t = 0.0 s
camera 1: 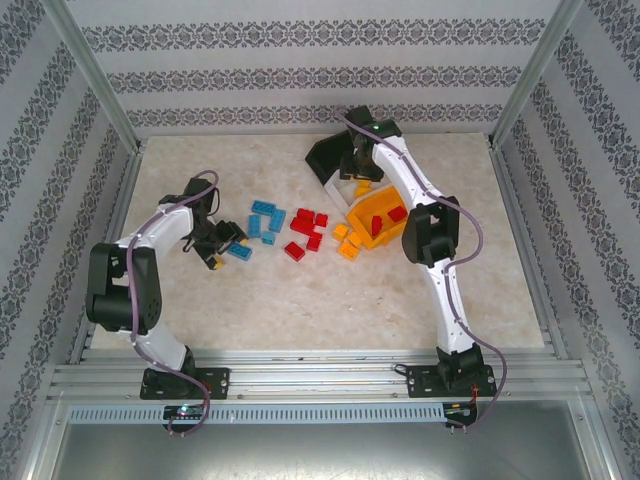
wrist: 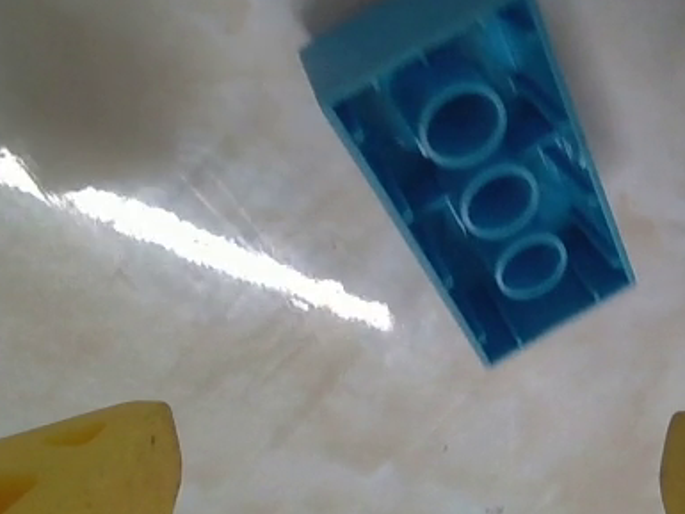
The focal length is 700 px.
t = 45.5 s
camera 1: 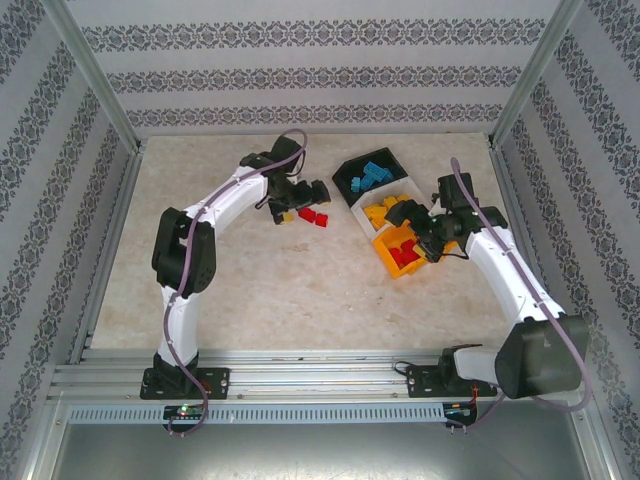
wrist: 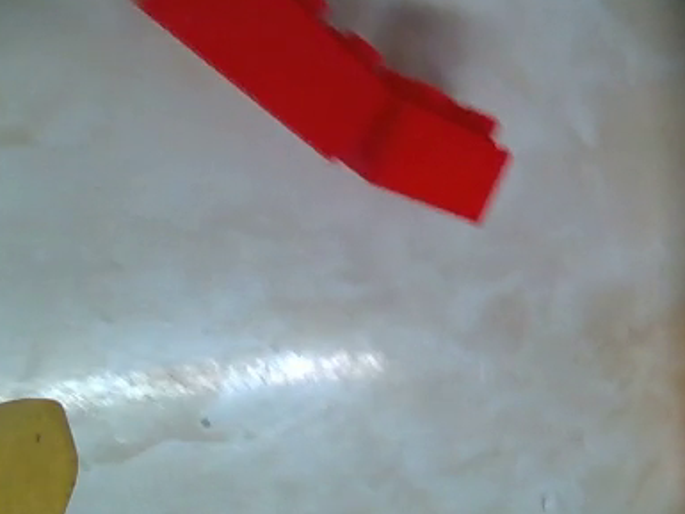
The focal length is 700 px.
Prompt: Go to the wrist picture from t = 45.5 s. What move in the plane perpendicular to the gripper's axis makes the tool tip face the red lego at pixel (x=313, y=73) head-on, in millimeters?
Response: left by 21 mm; up by 32 mm

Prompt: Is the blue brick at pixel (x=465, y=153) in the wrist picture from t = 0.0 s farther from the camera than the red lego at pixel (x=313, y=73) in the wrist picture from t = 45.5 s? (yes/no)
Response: no

